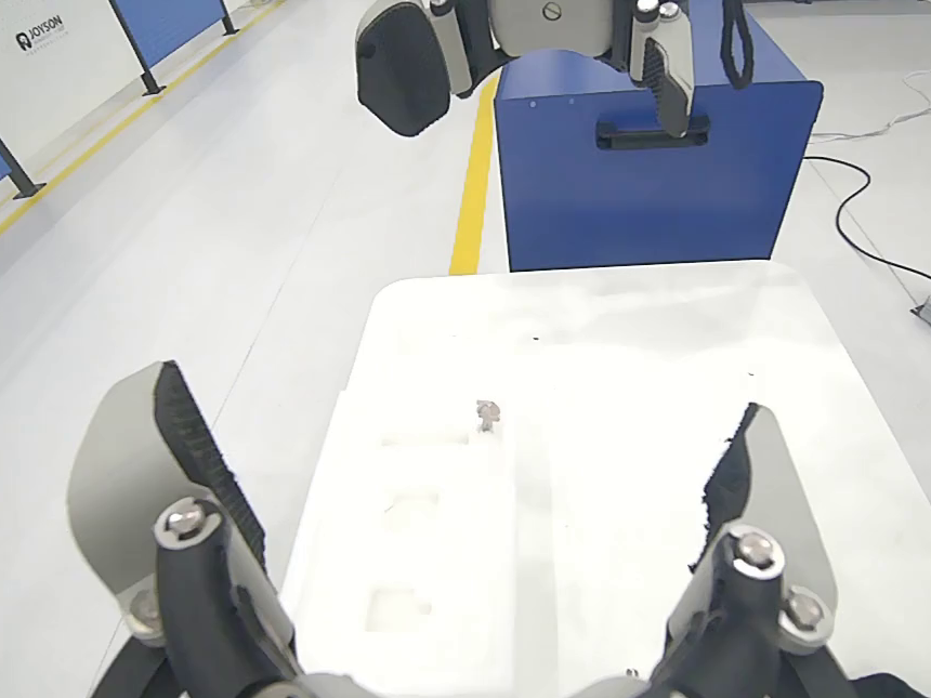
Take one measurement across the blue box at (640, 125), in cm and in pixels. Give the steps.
Actual size: about 40.4 cm
Endpoints: (498, 133), (815, 117)
Size in the image = sqrt((815 - 498)^2 + (133 - 117)^2) = 317 px
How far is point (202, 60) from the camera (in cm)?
417.7
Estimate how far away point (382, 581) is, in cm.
44.4
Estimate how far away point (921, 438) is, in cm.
117.3
